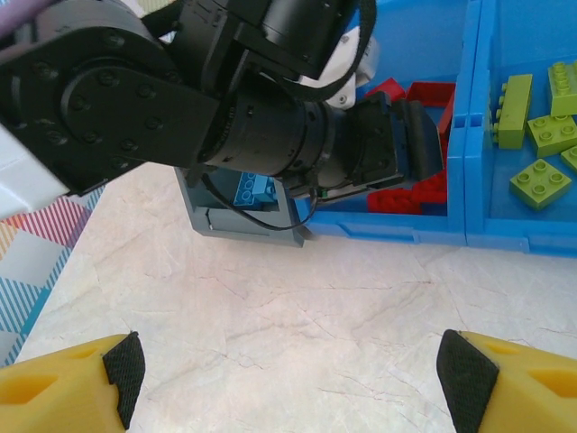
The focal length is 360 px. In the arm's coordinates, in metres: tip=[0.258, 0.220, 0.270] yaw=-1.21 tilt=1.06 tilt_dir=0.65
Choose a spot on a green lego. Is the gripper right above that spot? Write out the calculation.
Green lego: pixel (539, 185)
Where the gripper would land: (432, 401)
Gap right in the picture: about 0.123 m
Gap up in the picture: about 0.157 m
Picture right, in the arm's axes = (cos(yaw), sin(yaw)) = (cos(-1.21), sin(-1.21)) = (0.353, -0.936)
Picture up, in the arm's axes = (-sin(yaw), cos(yaw)) = (0.936, 0.353)
Move = gap right * picture right + gap up * picture up = 0.123 * (0.353, -0.936) + 0.157 * (0.936, 0.353) = (0.190, -0.060) m
Target = tip + move = (0.258, 0.220) + (0.190, -0.060) = (0.448, 0.160) m
Length of the move = sqrt(0.190^2 + (-0.060)^2) = 0.199 m
Lined up (within 0.02 m)? 0.199 >= 0.02, so no
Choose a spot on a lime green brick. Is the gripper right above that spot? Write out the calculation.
Lime green brick: pixel (554, 134)
Where the gripper would land: (432, 401)
Gap right in the picture: about 0.149 m
Gap up in the picture: about 0.201 m
Picture right, in the arm's axes = (cos(yaw), sin(yaw)) = (cos(-1.21), sin(-1.21)) = (0.353, -0.936)
Picture up, in the arm's axes = (-sin(yaw), cos(yaw)) = (0.936, 0.353)
Move = gap right * picture right + gap up * picture up = 0.149 * (0.353, -0.936) + 0.201 * (0.936, 0.353) = (0.241, -0.069) m
Target = tip + move = (0.258, 0.220) + (0.241, -0.069) = (0.499, 0.151) m
Length of the move = sqrt(0.241^2 + (-0.069)^2) = 0.251 m
Lined up (within 0.02 m)? 0.251 >= 0.02, so no
